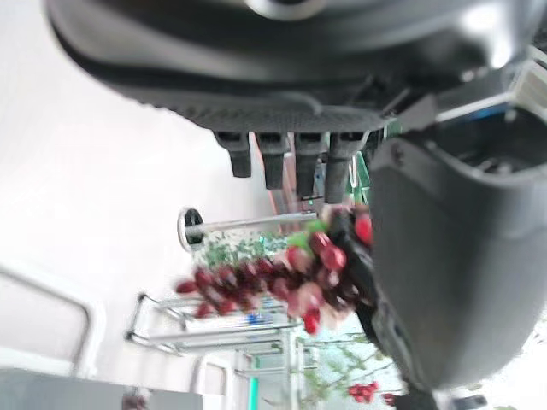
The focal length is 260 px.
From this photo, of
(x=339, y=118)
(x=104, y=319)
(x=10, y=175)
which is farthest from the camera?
(x=104, y=319)

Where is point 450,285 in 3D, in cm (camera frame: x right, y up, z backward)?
(3.8, -1.7, -6.1)

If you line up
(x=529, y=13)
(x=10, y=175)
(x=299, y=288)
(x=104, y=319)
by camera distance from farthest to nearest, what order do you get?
(x=104, y=319) → (x=10, y=175) → (x=299, y=288) → (x=529, y=13)

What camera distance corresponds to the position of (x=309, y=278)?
213 millimetres

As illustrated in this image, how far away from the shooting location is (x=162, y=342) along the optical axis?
112.7 centimetres

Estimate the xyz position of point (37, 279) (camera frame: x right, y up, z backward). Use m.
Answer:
(-0.683, -0.182, -0.705)

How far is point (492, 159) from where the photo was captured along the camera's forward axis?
55 mm

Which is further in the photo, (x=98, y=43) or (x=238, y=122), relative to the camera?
(x=238, y=122)

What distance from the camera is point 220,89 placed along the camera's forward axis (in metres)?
0.056

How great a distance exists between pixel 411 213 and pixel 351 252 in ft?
0.564

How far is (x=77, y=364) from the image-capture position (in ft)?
2.616

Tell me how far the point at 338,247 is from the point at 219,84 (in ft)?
0.638

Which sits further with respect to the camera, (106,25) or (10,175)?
(10,175)

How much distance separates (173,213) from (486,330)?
1.536 metres

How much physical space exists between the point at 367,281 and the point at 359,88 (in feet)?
0.644

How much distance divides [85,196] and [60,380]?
73.1 centimetres

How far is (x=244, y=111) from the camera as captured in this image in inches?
2.62

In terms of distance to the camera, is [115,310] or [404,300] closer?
[404,300]

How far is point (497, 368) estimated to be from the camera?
2.82 inches

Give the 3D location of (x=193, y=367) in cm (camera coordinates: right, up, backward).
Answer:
(-52.3, -87.2, -146.2)

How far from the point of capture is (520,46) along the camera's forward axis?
0.137 ft

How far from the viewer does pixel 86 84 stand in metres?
0.972

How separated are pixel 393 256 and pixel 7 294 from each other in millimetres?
963
